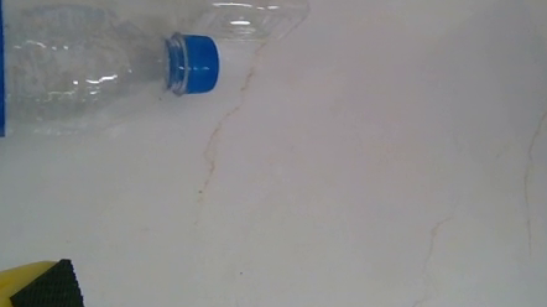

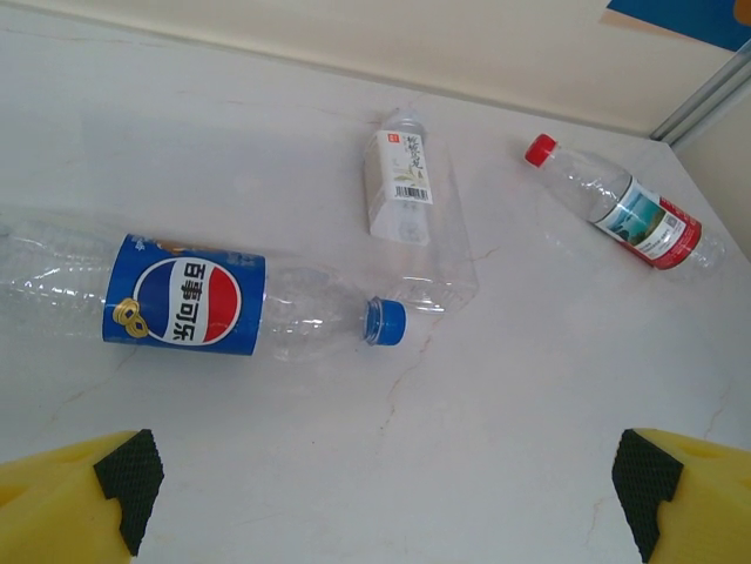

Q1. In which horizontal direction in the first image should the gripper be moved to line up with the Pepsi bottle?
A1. left

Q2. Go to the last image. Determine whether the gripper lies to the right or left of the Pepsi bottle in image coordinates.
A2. right

